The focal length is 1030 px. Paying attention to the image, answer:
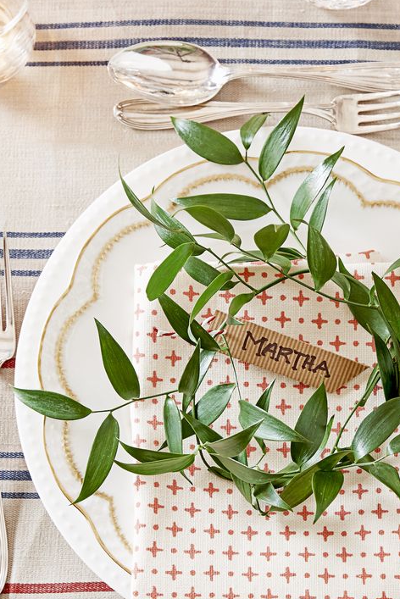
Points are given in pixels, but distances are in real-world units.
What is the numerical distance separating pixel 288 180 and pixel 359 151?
0.19 feet

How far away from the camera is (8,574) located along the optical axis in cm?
71

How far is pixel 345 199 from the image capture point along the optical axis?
28.6 inches

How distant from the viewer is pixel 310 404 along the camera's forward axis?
57 cm

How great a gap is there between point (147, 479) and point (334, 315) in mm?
162

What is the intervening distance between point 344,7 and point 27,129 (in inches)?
10.3

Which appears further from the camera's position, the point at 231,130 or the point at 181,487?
the point at 231,130

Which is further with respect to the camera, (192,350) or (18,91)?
(18,91)

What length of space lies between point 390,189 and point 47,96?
0.90 feet

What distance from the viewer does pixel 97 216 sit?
0.74 m

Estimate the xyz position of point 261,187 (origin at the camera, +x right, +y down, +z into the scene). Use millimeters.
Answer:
(44, -80, 736)

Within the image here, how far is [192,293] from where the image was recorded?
0.68 meters

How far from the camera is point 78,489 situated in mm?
687

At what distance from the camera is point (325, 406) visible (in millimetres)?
569

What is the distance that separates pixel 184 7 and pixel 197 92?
3.2 inches

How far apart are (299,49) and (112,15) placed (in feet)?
0.49

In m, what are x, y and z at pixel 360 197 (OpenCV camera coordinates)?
(0.11, -0.07, 0.72)

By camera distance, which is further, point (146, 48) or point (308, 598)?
point (146, 48)

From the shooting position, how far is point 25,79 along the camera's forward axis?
31.8 inches

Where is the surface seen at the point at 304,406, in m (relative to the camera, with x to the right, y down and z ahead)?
(0.06, 0.06, 0.62)

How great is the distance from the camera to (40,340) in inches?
28.1
